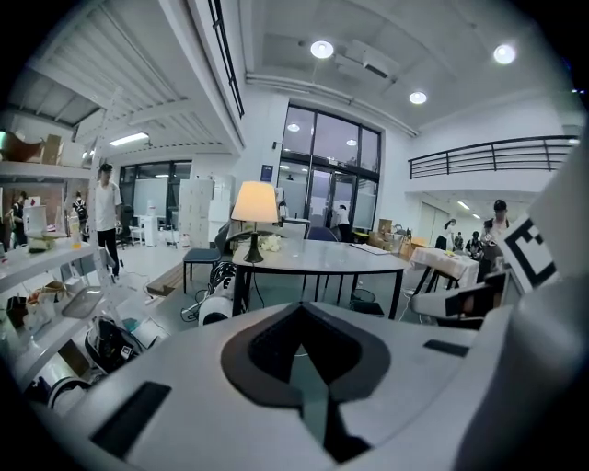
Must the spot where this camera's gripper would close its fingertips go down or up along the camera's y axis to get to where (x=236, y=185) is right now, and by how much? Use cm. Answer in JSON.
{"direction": "up", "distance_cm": 135.4}

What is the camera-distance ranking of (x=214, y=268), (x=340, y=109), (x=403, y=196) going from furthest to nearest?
(x=403, y=196) → (x=340, y=109) → (x=214, y=268)

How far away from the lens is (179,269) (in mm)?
2025

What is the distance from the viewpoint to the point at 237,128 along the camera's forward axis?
2.42 m

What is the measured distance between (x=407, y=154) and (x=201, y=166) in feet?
23.10

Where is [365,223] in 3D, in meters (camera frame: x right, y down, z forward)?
(2.414, -0.405, 4.575)

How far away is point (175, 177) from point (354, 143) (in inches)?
232.61

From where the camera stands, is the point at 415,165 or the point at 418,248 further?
the point at 415,165

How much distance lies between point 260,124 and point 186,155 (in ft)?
7.56

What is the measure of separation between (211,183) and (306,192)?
262.5cm

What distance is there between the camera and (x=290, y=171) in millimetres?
3882

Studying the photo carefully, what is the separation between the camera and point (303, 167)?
3937 mm

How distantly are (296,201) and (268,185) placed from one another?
3.54m

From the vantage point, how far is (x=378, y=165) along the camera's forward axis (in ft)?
14.12

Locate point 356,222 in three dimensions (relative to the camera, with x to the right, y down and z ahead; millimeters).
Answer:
(2031, -424, 4506)

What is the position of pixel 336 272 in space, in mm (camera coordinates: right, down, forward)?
(195, 189, 661)

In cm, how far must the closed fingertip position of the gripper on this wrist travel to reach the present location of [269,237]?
75.9

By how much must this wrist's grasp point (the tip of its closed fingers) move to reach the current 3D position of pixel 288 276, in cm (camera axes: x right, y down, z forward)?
(-13.3, 58.2, 194.6)

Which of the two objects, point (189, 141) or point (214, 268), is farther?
point (189, 141)

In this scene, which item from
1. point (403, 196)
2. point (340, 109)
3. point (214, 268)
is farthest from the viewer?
point (403, 196)

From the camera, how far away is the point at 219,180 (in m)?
3.12

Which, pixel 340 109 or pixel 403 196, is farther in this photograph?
pixel 403 196

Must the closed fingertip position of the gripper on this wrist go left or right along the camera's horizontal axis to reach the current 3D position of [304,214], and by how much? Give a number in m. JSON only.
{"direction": "right", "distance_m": 0.213}

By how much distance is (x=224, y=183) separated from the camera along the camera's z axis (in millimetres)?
3140

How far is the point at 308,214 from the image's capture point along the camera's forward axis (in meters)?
4.17

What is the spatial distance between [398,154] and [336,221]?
141.66 inches

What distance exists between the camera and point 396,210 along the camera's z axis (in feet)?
13.94
